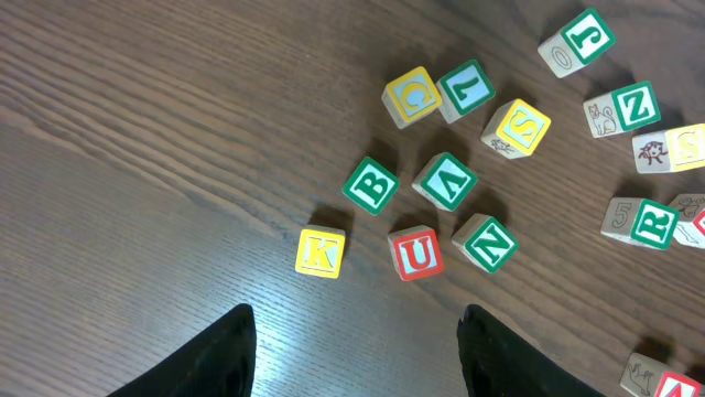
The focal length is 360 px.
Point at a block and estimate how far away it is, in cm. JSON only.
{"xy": [444, 182], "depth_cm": 24.4}
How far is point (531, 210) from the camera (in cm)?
27.7
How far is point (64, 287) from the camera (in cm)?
26.7
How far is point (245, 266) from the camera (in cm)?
27.1
